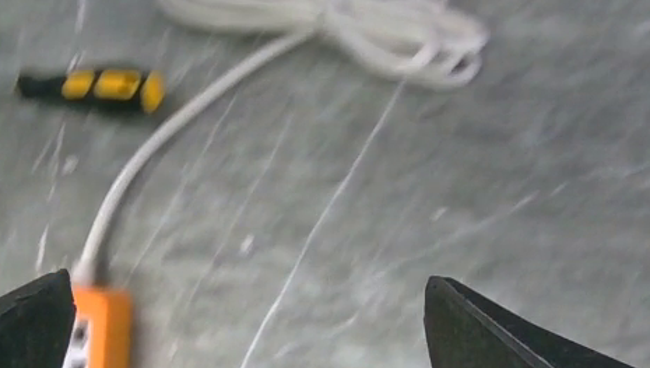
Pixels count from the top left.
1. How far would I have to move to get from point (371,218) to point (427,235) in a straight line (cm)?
2.9 centimetres.
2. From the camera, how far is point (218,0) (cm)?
33.5 centimetres.
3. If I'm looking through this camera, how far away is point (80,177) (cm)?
32.9 centimetres.
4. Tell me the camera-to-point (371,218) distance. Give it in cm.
31.3 centimetres.
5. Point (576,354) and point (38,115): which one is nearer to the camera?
Point (576,354).
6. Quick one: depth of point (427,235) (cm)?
30.9 centimetres.
